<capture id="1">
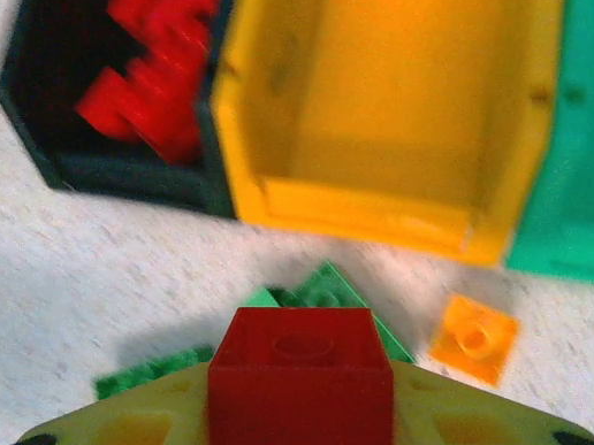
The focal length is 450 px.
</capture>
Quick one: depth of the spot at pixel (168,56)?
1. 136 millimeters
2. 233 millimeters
2
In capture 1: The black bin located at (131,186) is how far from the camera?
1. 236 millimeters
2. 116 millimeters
1
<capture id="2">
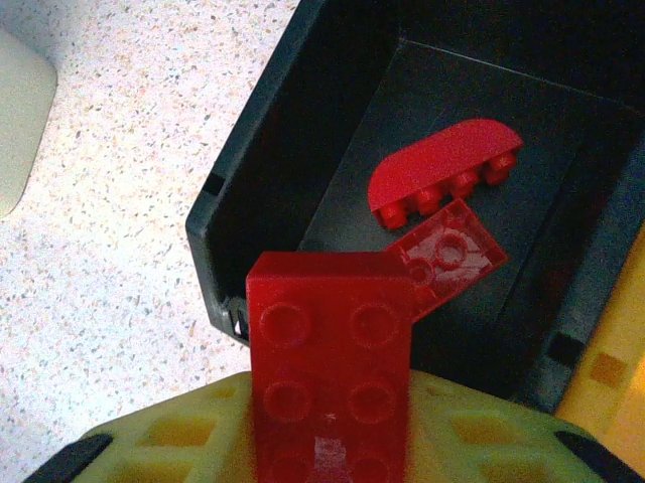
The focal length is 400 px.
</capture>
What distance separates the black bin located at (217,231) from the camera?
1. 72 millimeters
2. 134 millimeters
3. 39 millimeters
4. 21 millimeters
2
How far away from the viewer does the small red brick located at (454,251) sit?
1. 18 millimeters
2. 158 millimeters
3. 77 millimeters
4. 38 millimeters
2
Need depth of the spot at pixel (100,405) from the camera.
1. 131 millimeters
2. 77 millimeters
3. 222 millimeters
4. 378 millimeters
3
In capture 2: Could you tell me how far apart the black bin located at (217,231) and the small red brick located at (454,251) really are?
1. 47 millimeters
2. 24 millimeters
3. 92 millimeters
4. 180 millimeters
3
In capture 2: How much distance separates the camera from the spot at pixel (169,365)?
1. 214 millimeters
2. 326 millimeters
1
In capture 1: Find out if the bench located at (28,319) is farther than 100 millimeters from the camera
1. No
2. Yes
2
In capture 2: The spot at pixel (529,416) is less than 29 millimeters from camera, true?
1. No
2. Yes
1
